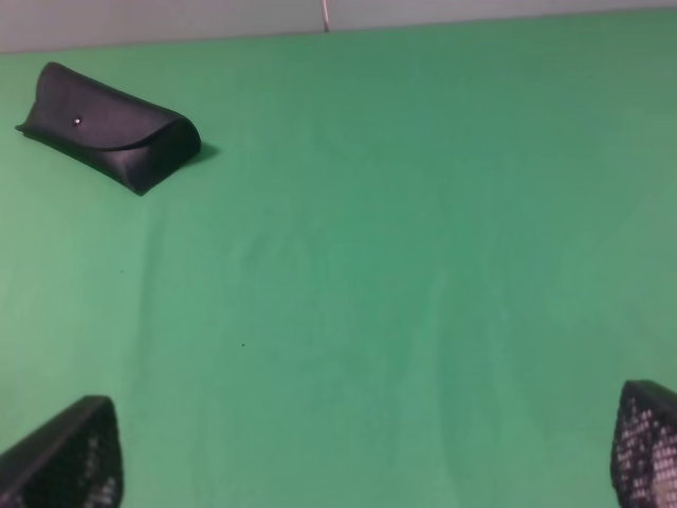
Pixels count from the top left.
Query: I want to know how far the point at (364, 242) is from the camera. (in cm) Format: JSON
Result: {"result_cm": 47.0}
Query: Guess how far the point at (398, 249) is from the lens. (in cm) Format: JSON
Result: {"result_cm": 46.2}
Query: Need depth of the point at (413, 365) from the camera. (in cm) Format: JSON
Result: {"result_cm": 39.8}
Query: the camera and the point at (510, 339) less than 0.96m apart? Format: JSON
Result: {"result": true}
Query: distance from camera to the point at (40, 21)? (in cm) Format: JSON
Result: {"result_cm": 65.5}
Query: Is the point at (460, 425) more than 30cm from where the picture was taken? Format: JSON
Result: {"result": true}
